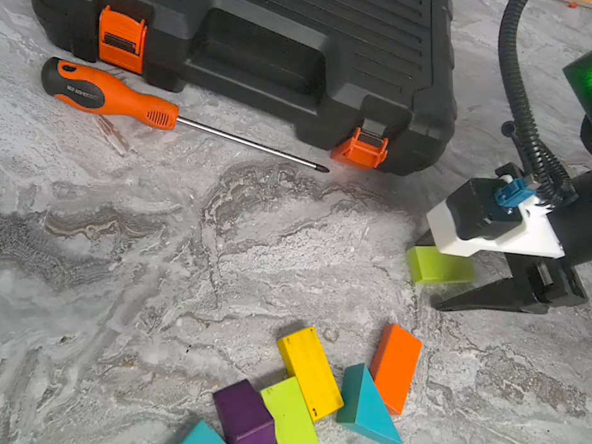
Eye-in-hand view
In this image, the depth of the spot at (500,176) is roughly 0.313 meters.
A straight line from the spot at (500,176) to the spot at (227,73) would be 0.223 meters long.
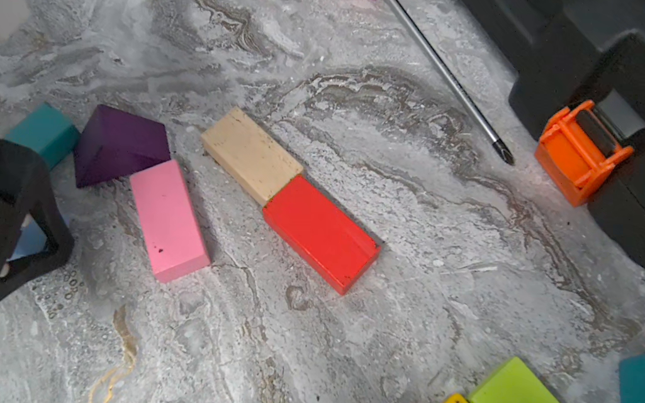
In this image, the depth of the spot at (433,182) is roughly 0.254 meters.
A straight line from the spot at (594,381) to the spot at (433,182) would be 0.122 meters long.
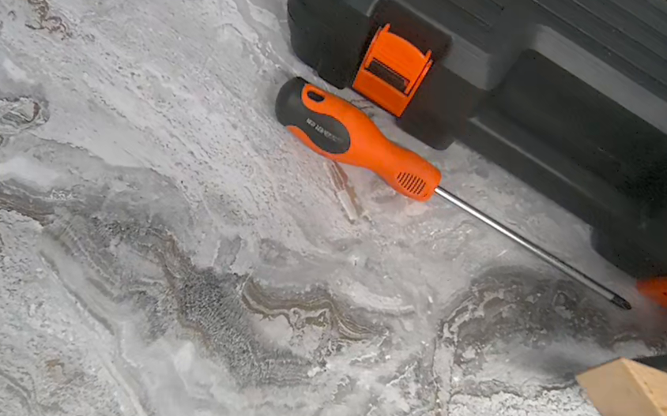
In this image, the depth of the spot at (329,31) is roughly 0.327 meters.
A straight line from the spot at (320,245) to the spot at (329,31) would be 0.118 meters long.
